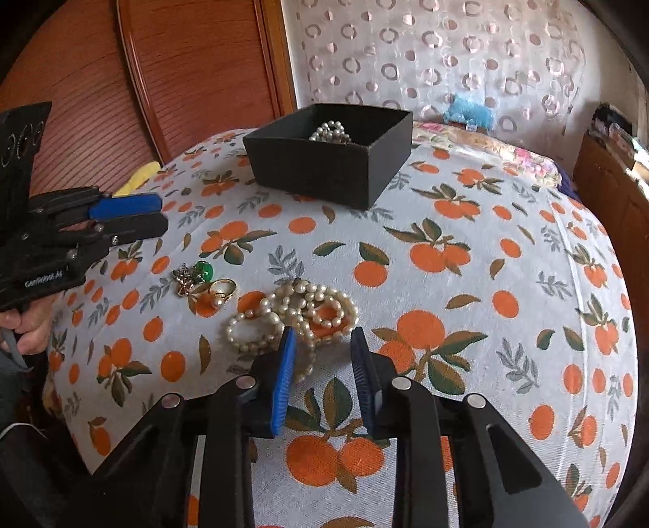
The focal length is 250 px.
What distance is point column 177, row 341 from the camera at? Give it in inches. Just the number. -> 5.5
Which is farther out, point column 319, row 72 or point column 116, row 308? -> point column 319, row 72
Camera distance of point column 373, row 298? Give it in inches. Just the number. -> 5.7
